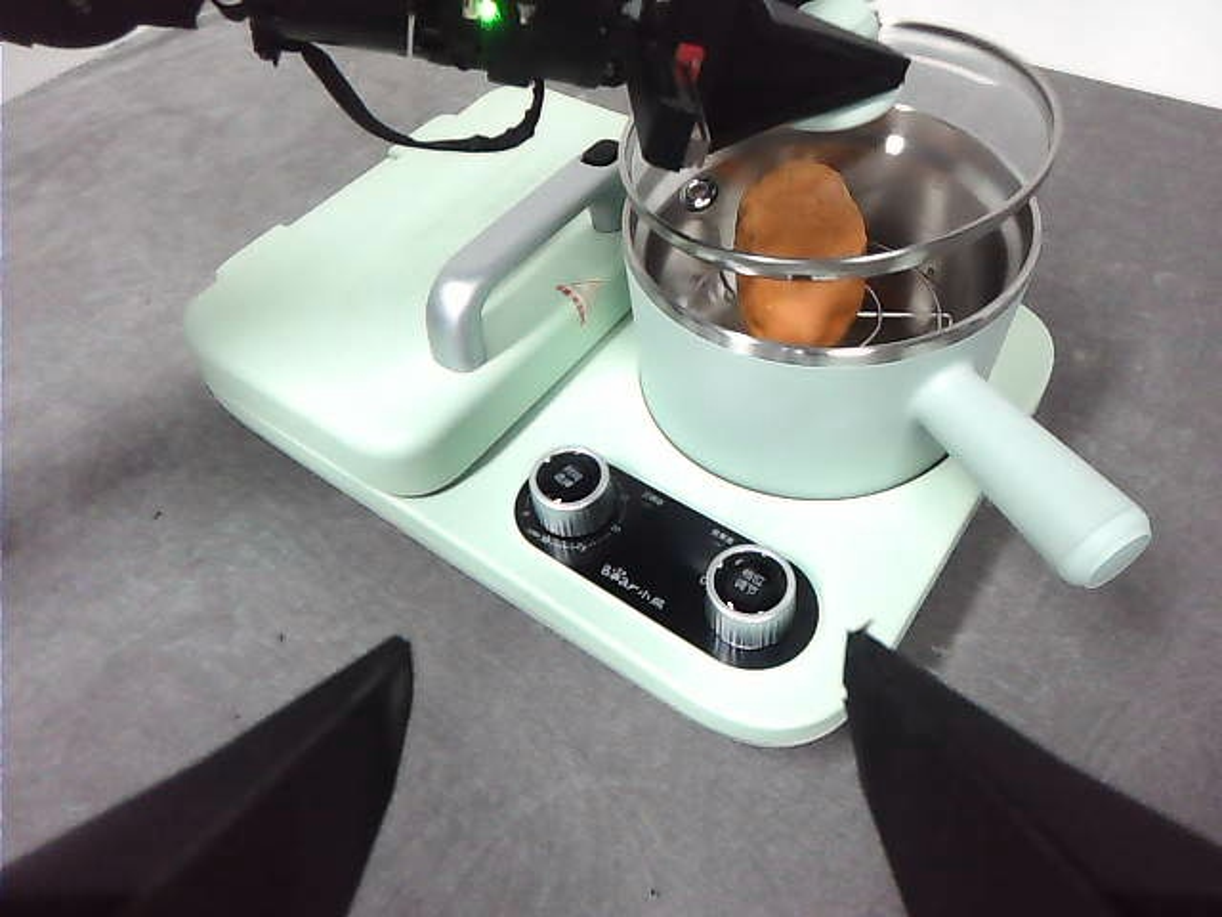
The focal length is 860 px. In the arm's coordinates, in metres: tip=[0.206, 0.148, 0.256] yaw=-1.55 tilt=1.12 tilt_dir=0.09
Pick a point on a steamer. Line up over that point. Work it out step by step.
Steamer: pixel (802, 411)
Spot straight below the gripper: below the picture
Gap right in the picture ≈ 0.049 m
Gap up in the picture ≈ 0.167 m
Picture right, in the arm's axes = (cos(yaw), sin(yaw)) = (cos(-1.55), sin(-1.55)) = (0.021, -1.000)
Picture up, in the arm's axes = (-sin(yaw), cos(yaw)) = (1.000, 0.021)
Move = gap right * picture right + gap up * picture up = 0.049 * (0.021, -1.000) + 0.167 * (1.000, 0.021) = (0.168, -0.045) m
Goal = tip + move = (0.206, 0.148) + (0.168, -0.045) = (0.374, 0.103) m
Length of the move = sqrt(0.168^2 + (-0.045)^2) = 0.174 m
Already lined up (within 0.02 m)? 0.174 >= 0.02, so no
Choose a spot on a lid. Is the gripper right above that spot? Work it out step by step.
Lid: pixel (896, 256)
Spot straight below the gripper: below the picture
Gap right in the picture ≈ 0.081 m
Gap up in the picture ≈ 0.187 m
Picture right, in the arm's axes = (cos(yaw), sin(yaw)) = (cos(-1.55), sin(-1.55)) = (0.021, -1.000)
Picture up, in the arm's axes = (-sin(yaw), cos(yaw)) = (1.000, 0.021)
Move = gap right * picture right + gap up * picture up = 0.081 * (0.021, -1.000) + 0.187 * (1.000, 0.021) = (0.189, -0.077) m
Goal = tip + move = (0.206, 0.148) + (0.189, -0.077) = (0.395, 0.071) m
Length of the move = sqrt(0.189^2 + (-0.077)^2) = 0.204 m
Lined up (within 0.02 m)? 0.204 >= 0.02, so no
